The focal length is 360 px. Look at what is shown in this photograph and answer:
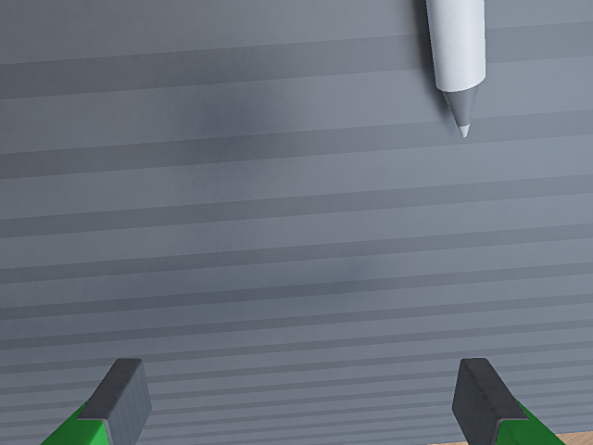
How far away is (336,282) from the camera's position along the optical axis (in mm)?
220

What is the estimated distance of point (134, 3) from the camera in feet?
0.379

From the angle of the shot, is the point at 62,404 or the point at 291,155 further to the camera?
the point at 62,404

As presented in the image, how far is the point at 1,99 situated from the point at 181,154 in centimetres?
6.6

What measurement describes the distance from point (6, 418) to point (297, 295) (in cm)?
31.7

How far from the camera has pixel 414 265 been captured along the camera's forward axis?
0.213 meters

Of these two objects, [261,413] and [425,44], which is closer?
[425,44]

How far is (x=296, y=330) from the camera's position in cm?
25.5

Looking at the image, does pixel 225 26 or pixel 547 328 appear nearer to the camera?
pixel 225 26

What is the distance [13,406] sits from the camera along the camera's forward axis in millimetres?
312

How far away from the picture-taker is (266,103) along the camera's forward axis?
0.141 meters

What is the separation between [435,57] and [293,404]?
12.86 inches

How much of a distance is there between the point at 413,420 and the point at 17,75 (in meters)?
0.445

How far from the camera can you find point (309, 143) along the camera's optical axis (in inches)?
6.05

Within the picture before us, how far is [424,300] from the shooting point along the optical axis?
0.239 metres

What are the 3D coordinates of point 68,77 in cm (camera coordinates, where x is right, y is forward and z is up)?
(-8.3, 13.0, 5.3)

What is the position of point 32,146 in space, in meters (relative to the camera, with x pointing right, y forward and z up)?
(-0.109, 0.147, 0.032)
